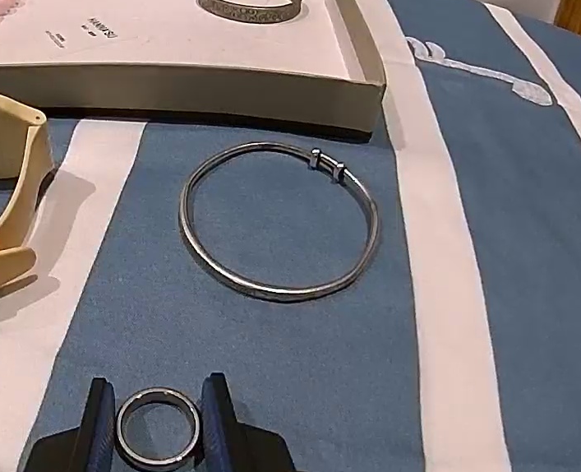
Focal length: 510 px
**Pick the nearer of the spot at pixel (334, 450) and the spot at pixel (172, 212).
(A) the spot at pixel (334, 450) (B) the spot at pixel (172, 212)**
(A) the spot at pixel (334, 450)

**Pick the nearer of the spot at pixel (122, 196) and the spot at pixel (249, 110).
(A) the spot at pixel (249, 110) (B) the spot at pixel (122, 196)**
(B) the spot at pixel (122, 196)

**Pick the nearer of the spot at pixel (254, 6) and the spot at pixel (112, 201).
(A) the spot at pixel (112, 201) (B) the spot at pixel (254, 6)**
(A) the spot at pixel (112, 201)

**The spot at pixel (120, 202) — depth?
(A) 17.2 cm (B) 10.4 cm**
(A) 17.2 cm

